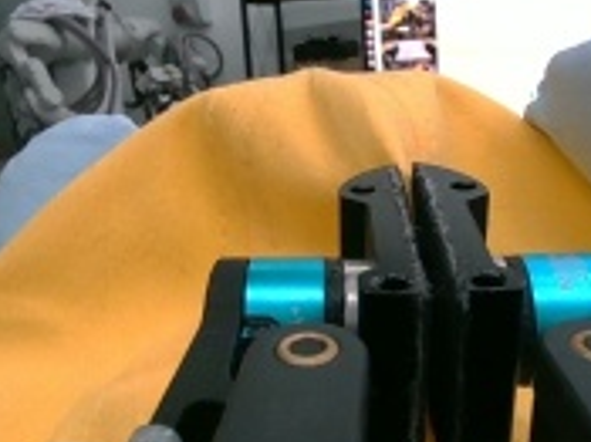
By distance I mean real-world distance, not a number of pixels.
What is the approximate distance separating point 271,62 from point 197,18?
40.0 centimetres

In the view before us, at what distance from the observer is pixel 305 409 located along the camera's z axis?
0.062 meters

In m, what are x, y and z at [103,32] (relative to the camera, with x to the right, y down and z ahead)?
(-0.771, -0.764, 2.966)

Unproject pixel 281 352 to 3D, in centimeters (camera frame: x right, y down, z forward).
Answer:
(-0.1, 1.2, 7.0)

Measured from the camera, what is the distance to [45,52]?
2841 millimetres

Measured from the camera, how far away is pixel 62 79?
9.605 feet

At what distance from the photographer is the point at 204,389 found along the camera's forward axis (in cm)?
7.2

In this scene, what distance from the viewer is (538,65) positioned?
1.604 m

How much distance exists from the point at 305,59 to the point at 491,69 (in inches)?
67.56

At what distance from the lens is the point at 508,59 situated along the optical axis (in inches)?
63.77

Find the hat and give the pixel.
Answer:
(126, 295)

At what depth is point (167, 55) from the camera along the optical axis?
338.5 centimetres

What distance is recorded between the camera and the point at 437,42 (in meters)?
1.659
